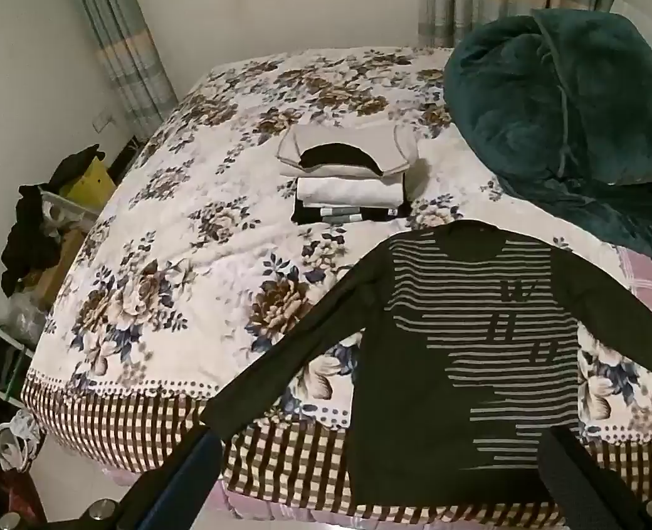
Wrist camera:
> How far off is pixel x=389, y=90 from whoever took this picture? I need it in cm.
124.9 cm
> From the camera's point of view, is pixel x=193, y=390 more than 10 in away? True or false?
true
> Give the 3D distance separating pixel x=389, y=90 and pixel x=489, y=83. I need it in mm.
396 mm
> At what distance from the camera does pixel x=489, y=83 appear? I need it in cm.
95.0 cm
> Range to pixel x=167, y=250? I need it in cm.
100.5 cm
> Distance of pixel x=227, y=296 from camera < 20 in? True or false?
false
